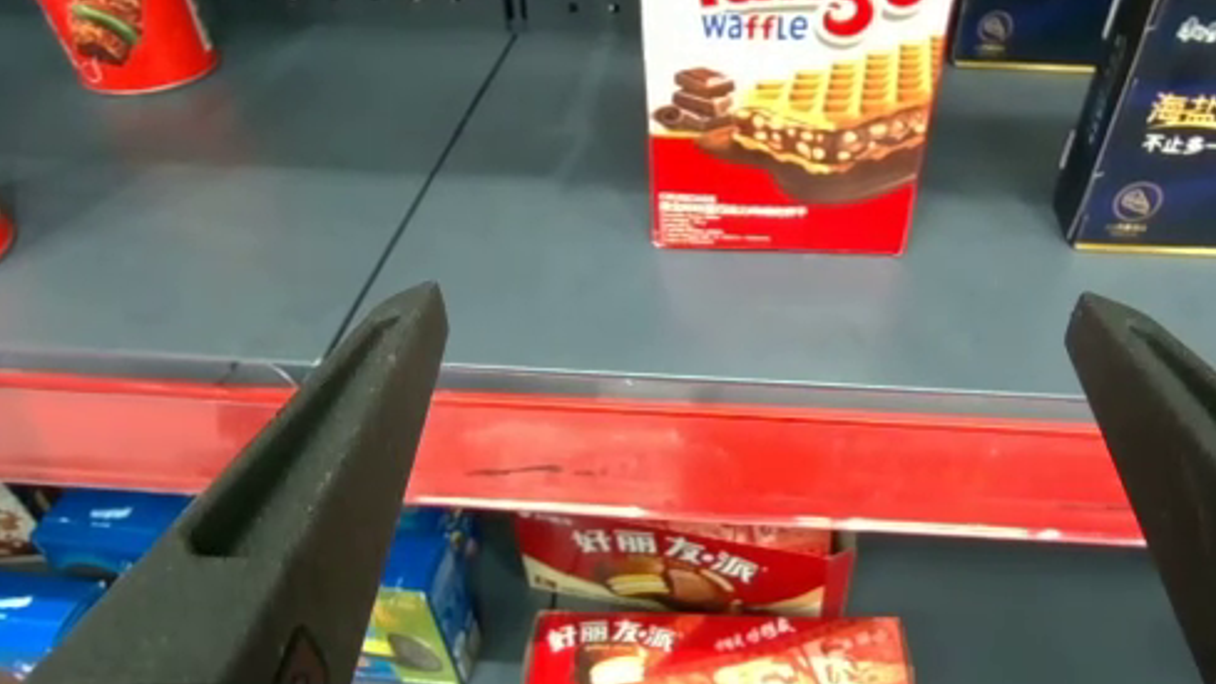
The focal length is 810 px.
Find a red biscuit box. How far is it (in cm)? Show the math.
Position in the image: (645, 563)
Edge pixels: (523, 557), (848, 578)
Size in the image = sqrt((848 - 523)^2 + (578 - 557)^2) = 326 px
True size ≈ 25.6 cm
Distance from the camera = focal length * true size / size in the image = 810 * 25.6 / 326 = 63.6 cm
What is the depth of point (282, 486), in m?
0.083
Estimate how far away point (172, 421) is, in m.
0.276
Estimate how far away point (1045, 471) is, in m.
0.269
